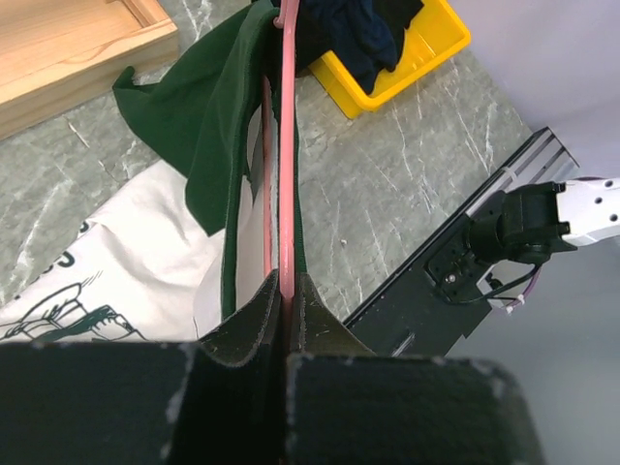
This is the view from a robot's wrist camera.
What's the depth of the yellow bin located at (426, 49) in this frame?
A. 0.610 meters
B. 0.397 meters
A
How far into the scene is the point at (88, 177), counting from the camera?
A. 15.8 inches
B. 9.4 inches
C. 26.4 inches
A
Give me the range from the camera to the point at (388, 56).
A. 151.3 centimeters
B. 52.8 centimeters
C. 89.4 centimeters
B
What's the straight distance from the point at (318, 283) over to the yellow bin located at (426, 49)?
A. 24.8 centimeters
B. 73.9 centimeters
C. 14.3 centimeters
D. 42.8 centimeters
D
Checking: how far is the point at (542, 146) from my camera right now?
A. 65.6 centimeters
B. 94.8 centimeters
A
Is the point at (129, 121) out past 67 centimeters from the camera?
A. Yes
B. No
B
